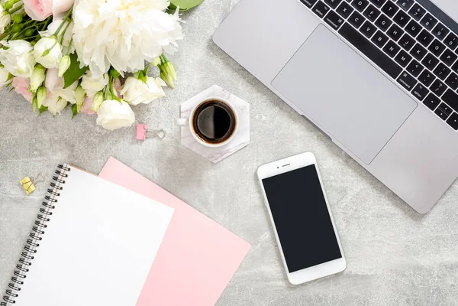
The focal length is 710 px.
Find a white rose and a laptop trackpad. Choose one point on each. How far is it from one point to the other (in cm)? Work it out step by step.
White rose: at (143, 90), depth ≈ 85.2 cm
Laptop trackpad: at (343, 95), depth ≈ 87.9 cm
Gap across the image ≈ 24.6 cm
Depth gap = 87.9 − 85.2 = 2.7 cm
Distance = √(gap across the image² + depth gap²) = √(24.6² + 2.7²) = 24.7 cm
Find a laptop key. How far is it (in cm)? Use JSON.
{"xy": [370, 50], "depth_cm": 86.6}
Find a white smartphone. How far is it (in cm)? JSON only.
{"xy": [301, 219], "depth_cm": 91.9}
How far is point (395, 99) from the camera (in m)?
0.873
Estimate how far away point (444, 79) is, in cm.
85.9
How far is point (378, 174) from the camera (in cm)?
88.9
